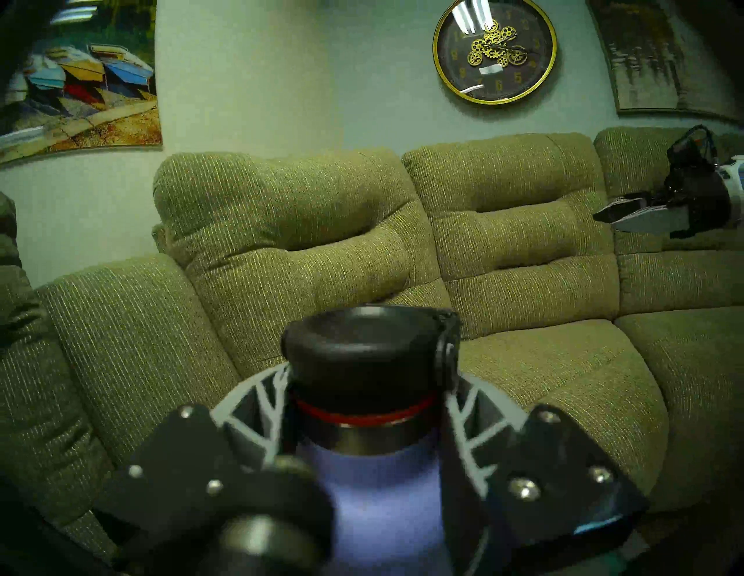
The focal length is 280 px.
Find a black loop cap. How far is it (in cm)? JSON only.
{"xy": [362, 358], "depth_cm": 8.4}
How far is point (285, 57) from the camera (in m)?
1.211
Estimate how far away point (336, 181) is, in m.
0.727
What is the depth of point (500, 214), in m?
0.932
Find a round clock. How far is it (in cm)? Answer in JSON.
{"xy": [494, 48], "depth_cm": 113.2}
